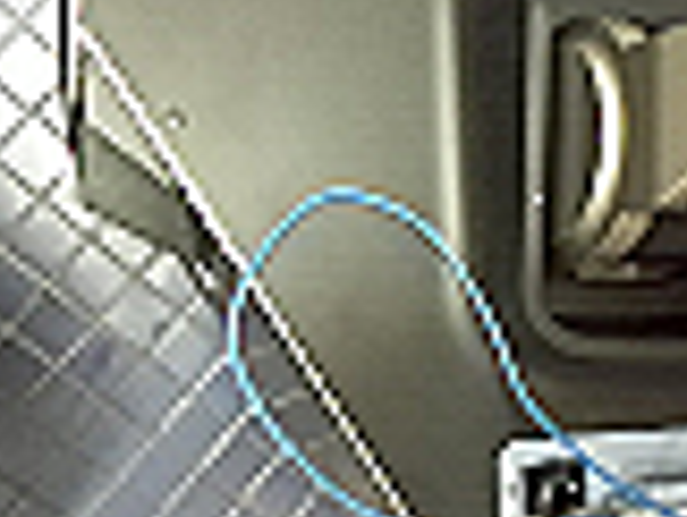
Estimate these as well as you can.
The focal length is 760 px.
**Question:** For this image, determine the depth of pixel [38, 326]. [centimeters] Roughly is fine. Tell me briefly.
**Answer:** From the lens, pixel [38, 326] is about 67 cm away.

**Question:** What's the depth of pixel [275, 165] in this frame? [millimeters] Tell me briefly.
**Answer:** In this image, the depth of pixel [275, 165] is roughly 389 mm.

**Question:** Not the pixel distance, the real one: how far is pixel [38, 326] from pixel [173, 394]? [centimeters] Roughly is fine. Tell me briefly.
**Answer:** Going straight from pixel [38, 326] to pixel [173, 394] covers 13 cm.

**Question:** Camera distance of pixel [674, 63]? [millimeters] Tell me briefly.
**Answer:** Pixel [674, 63] has a depth from the camera of 307 mm.

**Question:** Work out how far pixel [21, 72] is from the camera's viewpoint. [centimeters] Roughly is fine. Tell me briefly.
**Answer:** Looking through the camera, pixel [21, 72] is about 66 cm away.

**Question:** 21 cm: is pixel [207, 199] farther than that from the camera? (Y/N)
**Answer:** Y

